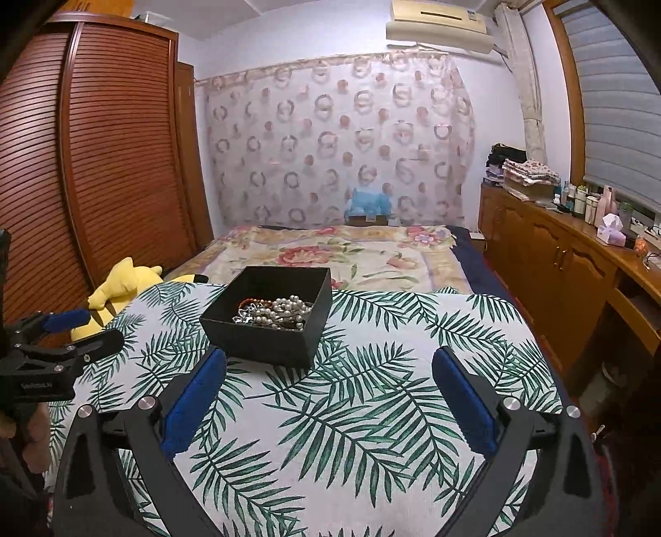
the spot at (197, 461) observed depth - 16.2cm
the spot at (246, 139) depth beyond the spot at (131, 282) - 130.2cm
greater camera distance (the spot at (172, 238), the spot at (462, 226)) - the spot at (462, 226)
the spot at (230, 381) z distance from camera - 25.0cm
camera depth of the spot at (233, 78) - 162.4cm
